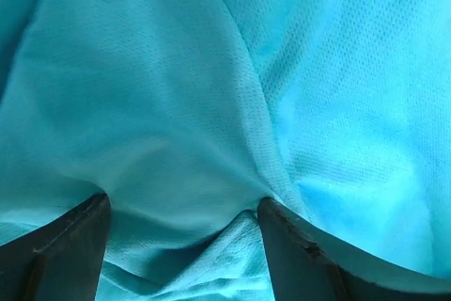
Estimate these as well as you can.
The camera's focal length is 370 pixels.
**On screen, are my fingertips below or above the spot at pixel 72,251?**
above

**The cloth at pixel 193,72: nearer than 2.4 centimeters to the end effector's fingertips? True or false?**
false

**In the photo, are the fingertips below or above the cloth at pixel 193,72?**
below

